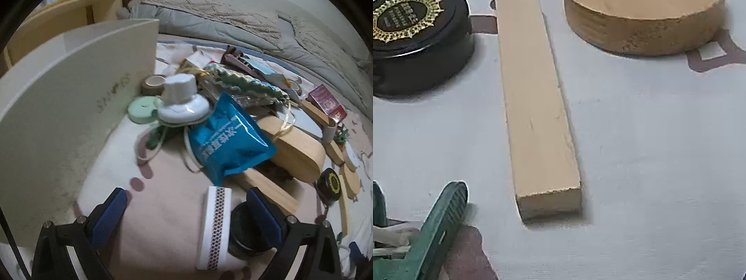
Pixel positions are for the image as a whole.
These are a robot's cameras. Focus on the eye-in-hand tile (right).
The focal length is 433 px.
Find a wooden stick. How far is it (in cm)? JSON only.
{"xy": [538, 106], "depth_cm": 12.4}
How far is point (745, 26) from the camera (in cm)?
15.5
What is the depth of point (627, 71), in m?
0.145
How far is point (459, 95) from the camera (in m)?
0.144
